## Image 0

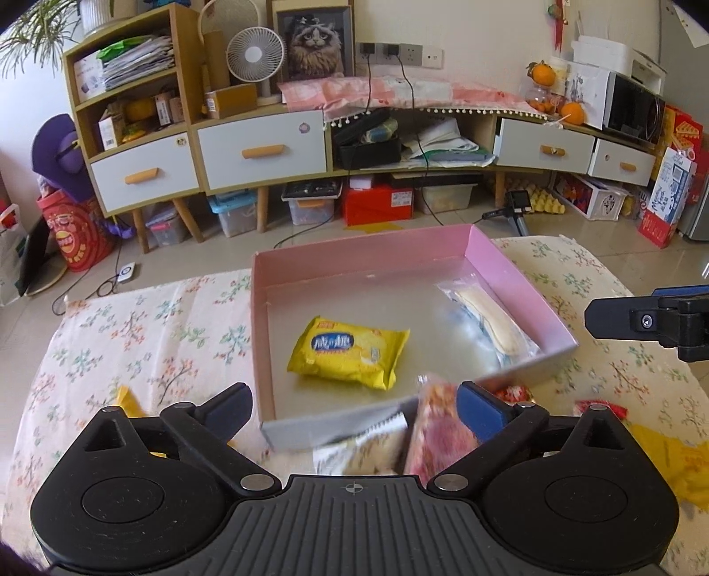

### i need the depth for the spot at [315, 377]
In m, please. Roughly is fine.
0.26

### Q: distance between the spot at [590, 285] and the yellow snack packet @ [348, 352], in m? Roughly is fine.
0.33

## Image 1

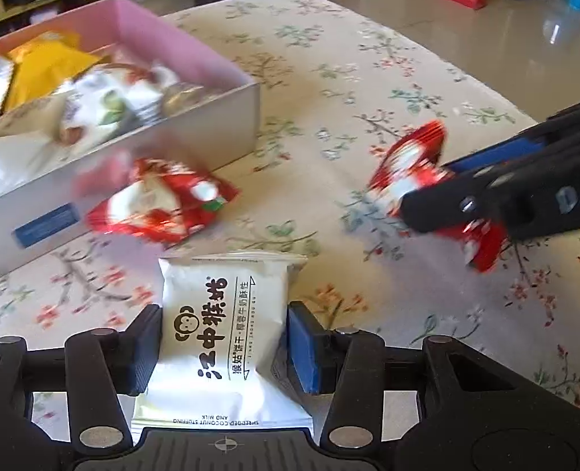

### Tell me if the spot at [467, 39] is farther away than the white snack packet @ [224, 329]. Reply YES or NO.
YES

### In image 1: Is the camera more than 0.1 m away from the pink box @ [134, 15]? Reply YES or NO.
YES

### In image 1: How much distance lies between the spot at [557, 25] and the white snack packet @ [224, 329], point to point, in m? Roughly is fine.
1.98

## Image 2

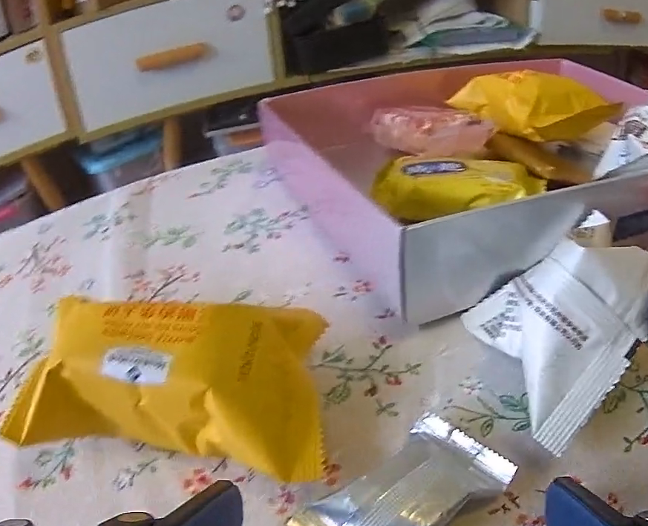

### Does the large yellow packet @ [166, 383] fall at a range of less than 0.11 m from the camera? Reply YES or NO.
NO

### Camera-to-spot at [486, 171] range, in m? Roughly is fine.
0.27

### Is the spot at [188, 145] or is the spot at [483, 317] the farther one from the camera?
spot at [188, 145]

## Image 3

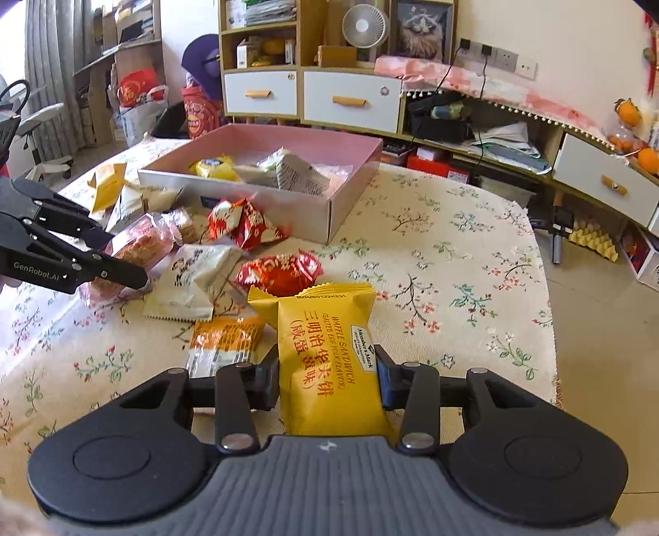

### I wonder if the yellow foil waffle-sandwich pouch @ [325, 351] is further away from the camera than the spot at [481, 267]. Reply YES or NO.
NO

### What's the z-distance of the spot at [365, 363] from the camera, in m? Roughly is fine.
0.11

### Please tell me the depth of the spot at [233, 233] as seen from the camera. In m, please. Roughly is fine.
0.25

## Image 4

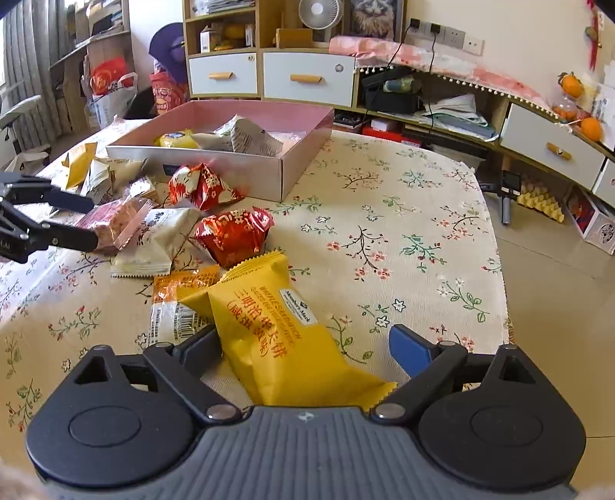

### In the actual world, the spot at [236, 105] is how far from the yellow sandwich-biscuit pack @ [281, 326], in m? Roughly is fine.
0.40

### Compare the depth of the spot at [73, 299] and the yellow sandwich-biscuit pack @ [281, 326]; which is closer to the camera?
yellow sandwich-biscuit pack @ [281, 326]

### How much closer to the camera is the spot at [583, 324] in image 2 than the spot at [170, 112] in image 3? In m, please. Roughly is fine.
1.12

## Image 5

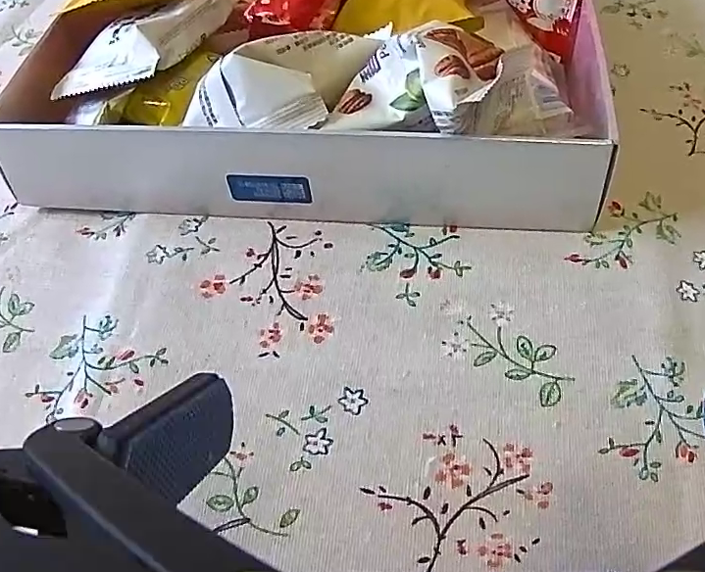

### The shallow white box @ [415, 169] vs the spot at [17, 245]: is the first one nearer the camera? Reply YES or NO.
YES

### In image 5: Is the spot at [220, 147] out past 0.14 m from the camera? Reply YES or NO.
YES

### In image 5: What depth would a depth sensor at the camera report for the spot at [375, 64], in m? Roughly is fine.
0.26

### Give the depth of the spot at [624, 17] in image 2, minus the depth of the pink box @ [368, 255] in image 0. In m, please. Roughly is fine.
0.70

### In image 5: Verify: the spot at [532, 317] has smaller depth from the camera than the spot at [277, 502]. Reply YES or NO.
NO

